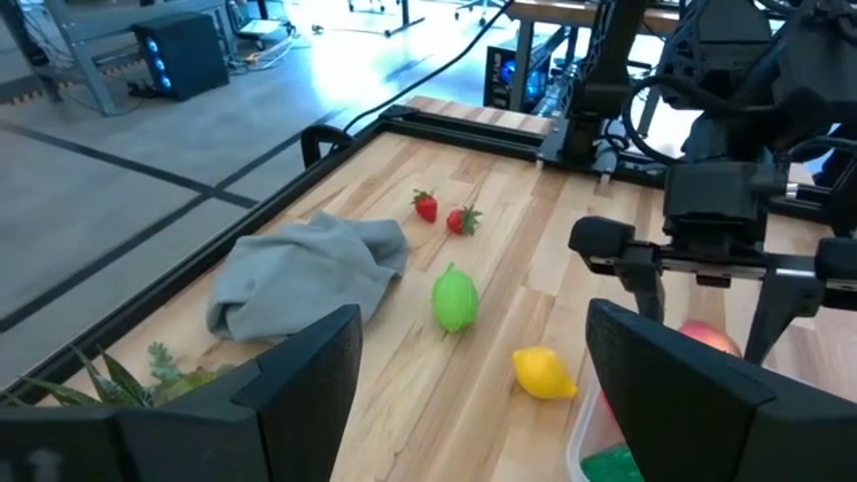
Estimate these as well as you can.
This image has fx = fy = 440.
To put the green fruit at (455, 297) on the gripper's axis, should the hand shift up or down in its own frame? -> down
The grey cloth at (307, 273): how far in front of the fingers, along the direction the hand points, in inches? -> 12.6 in
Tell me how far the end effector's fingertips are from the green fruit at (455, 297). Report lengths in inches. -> 13.2 in
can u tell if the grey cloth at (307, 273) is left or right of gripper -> left
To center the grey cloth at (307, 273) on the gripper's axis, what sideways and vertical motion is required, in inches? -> left: 5.6 in, then down: 5.0 in
